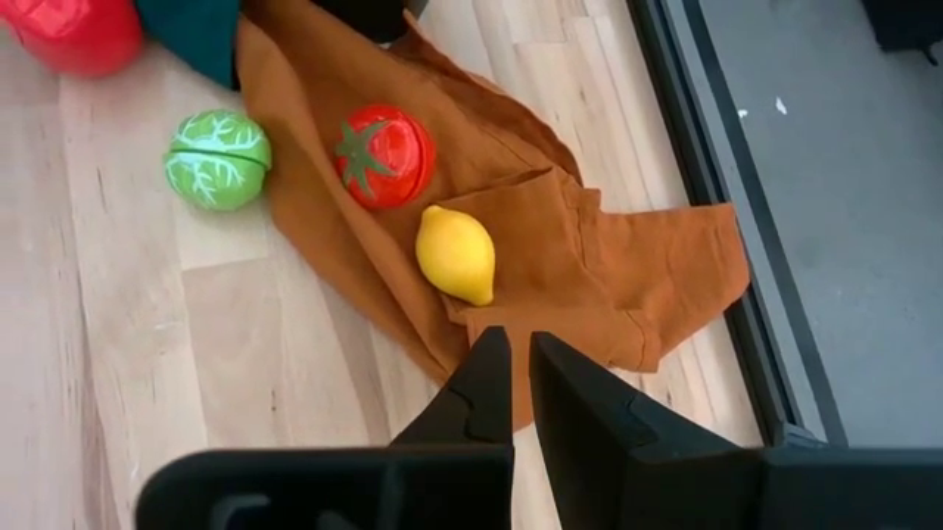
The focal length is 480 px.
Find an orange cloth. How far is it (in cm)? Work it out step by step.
Position in the image: (591, 280)
Endpoints: (243, 89), (673, 348)
Span in pixels = sqrt((673 - 243)^2 + (348 - 89)^2) = 502 px
True span ≈ 29.6 cm
Depth = focal length * true span / span in pixels = 480 * 29.6 / 502 = 28.3 cm
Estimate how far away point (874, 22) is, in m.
1.833
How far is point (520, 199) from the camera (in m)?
0.289
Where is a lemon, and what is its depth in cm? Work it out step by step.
Position in the image: (456, 253)
Endpoints: (455, 211), (455, 296)
Span in pixels = 296 - 211 = 85 px
True span ≈ 4.7 cm
Depth = focal length * true span / span in pixels = 480 * 4.7 / 85 = 26.5 cm
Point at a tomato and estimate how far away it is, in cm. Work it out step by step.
Position in the image: (386, 155)
Endpoints: (362, 111), (407, 201)
Span in pixels = sqrt((407 - 362)^2 + (201 - 111)^2) = 101 px
True span ≈ 5.1 cm
Depth = focal length * true span / span in pixels = 480 * 5.1 / 101 = 24.2 cm
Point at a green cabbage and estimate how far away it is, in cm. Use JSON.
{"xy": [217, 159], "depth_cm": 23.6}
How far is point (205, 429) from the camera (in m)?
0.249
